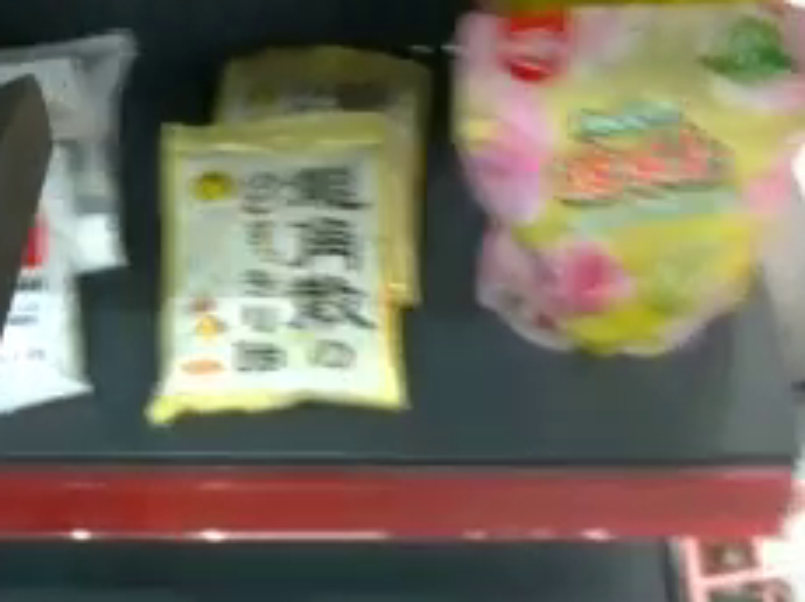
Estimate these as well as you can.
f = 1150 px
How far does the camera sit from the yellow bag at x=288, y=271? About 24.7 inches.
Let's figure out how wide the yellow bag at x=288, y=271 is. About 4.8 inches.
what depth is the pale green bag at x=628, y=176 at About 21.4 inches.
